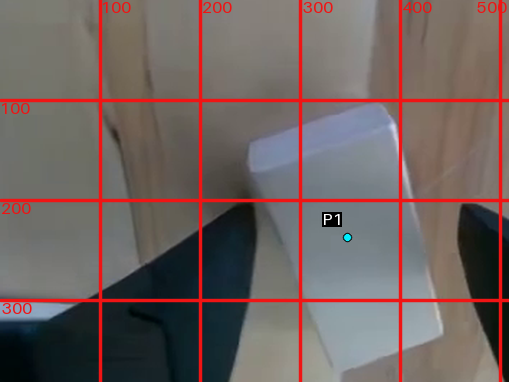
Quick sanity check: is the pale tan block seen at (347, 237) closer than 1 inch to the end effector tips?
Yep.
